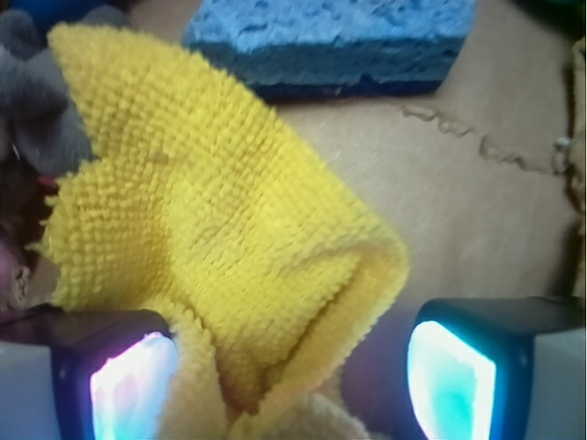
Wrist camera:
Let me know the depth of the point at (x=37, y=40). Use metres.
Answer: The point at (x=37, y=40) sits about 0.068 metres away.
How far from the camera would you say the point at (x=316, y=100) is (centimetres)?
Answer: Its depth is about 8.2 centimetres.
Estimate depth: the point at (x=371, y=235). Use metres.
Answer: Looks like 0.060 metres.
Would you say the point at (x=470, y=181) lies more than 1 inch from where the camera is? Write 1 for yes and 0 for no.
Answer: 1
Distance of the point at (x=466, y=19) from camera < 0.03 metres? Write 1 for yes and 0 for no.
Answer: 0
